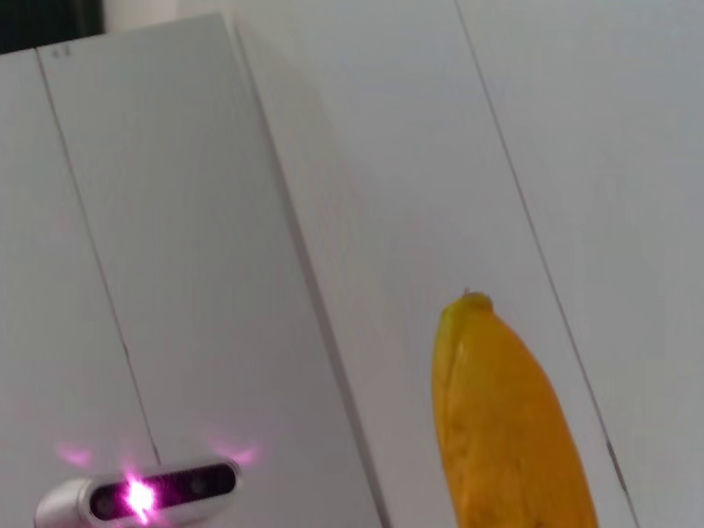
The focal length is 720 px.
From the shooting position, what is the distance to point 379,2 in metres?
0.805

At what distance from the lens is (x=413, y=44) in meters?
0.767

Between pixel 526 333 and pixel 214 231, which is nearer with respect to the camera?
pixel 526 333

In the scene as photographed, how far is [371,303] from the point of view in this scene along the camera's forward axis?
1.127m

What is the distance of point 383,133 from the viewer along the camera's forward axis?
2.928 ft

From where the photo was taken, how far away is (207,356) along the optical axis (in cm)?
140.8

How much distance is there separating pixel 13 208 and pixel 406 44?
91.9cm

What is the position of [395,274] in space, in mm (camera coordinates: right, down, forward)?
(60, 14, 991)

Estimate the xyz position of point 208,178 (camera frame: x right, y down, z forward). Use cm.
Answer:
(-28.7, -17.1, 145.3)

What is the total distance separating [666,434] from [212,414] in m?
0.980

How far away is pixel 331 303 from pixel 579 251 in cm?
80.9

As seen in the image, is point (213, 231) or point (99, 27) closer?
point (213, 231)

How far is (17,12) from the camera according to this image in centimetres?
389.4

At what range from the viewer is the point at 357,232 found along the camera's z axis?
1.122 m

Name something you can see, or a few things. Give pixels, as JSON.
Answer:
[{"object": "small lit sensor", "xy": [140, 498]}]

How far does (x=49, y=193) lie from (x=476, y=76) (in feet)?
3.253

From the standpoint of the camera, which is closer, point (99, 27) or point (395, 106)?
point (395, 106)

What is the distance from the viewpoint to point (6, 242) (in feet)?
4.472
